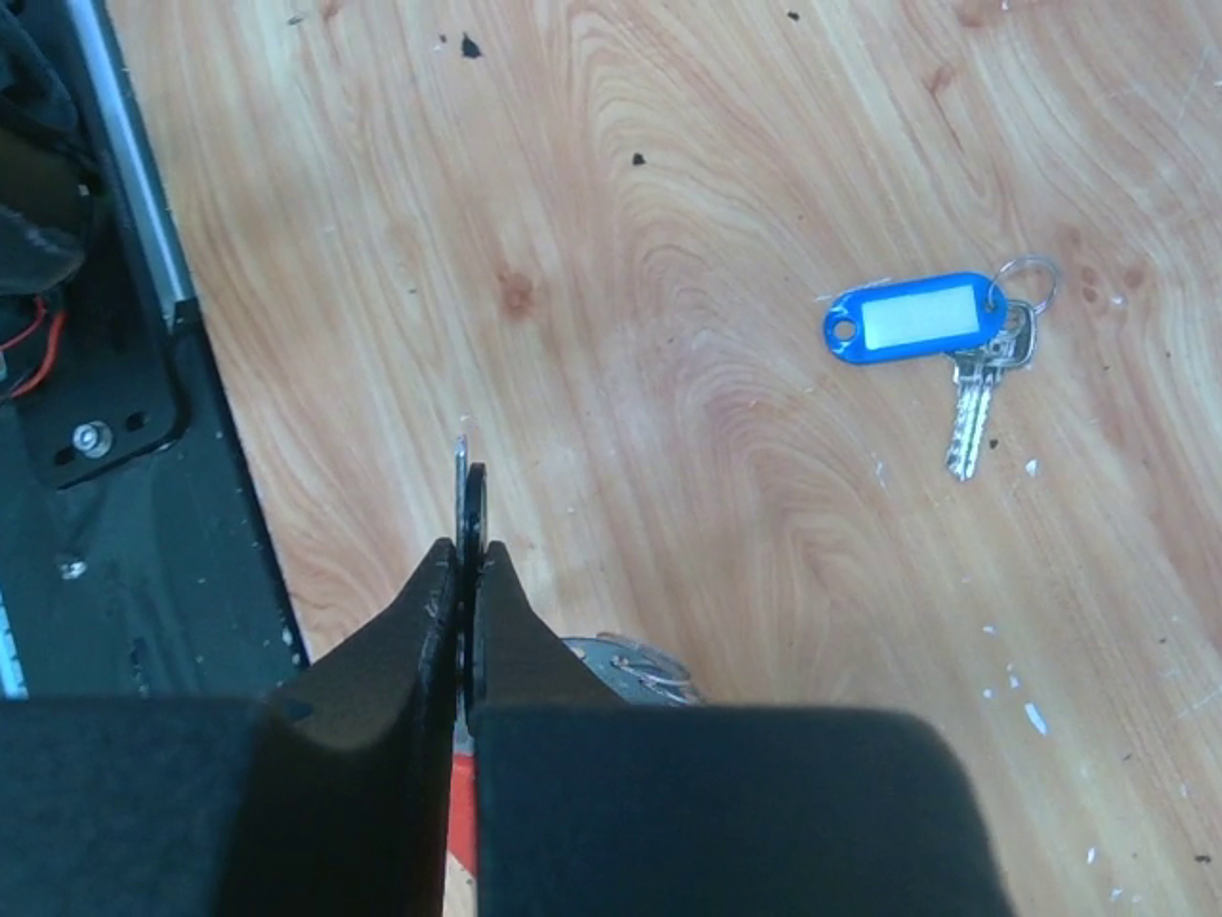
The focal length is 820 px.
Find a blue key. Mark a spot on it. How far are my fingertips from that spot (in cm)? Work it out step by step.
Where the fingertips would meet: pixel (471, 561), depth ≈ 14.9 cm
Blue key: pixel (930, 316), depth ≈ 23.6 cm
Ahead = object depth - fingertip depth = 23.6 - 14.9 = 8.7 cm
Right of the fingertips ≈ 12.9 cm
Down from the fingertips ≈ -5.9 cm
Distance = √(ahead² + right² + down²) = √(8.7² + 12.9² + (-5.9)²) = 16.6 cm
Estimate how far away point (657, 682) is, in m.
0.25
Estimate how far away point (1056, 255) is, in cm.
23.1
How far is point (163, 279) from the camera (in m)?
0.31
